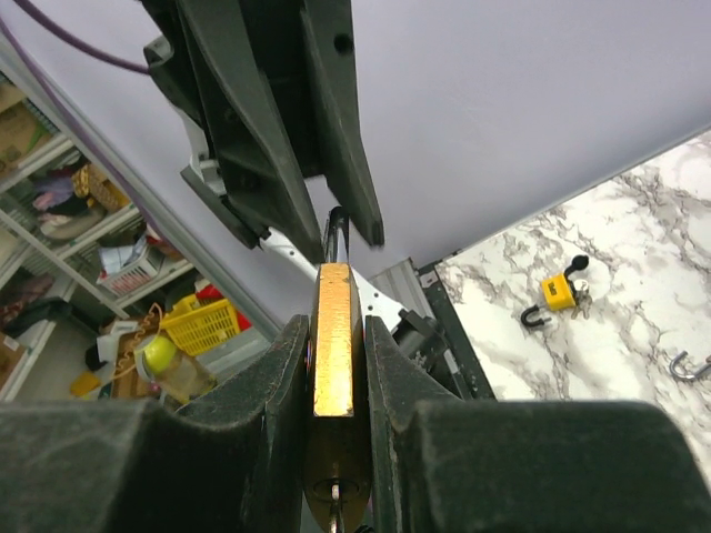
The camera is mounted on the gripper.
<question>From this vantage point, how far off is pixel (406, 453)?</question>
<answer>About 0.03 m.</answer>
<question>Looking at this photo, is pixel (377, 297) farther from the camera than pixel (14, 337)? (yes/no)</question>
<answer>No.</answer>
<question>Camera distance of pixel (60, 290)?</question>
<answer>About 2.31 m.</answer>
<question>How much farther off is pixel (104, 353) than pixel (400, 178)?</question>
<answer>About 1.41 m.</answer>
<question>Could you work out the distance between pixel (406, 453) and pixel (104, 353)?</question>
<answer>About 2.50 m.</answer>
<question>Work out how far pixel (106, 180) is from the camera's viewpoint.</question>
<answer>About 1.95 m.</answer>
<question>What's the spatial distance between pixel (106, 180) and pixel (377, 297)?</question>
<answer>About 1.88 m.</answer>
